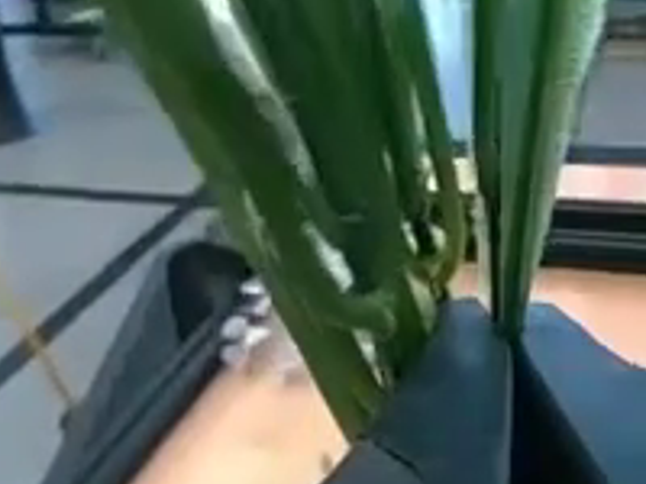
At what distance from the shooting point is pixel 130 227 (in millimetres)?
2887

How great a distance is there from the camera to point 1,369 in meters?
2.317

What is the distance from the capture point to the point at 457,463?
0.072m

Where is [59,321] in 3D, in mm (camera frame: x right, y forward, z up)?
(-598, 2470, -178)

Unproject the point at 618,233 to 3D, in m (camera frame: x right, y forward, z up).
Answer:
(0.208, 0.724, 0.006)

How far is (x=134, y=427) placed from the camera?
57.7 centimetres

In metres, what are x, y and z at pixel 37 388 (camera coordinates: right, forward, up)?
(-0.585, 2.233, -0.300)

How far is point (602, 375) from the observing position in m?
0.086

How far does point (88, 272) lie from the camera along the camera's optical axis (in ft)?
8.791

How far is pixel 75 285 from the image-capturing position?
8.578 feet

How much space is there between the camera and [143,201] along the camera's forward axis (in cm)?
302.5

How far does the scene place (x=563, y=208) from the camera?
2.479 feet

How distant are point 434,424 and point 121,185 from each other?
3115 millimetres

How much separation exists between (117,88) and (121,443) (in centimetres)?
352.7
